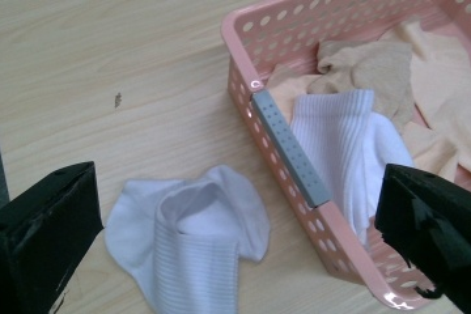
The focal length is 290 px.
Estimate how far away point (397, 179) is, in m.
0.08
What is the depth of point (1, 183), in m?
0.89
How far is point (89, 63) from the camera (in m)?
0.28
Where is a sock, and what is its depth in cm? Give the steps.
Position in the image: (187, 225)
Endpoints: (105, 239), (267, 239)
Span in the image = 267 - 105 = 162 px
Physical span ≈ 13.1 cm
Distance = focal length × physical span / span in the image = 290 × 13.1 / 162 = 23.5 cm
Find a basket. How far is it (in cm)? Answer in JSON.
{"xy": [274, 30], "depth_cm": 23.5}
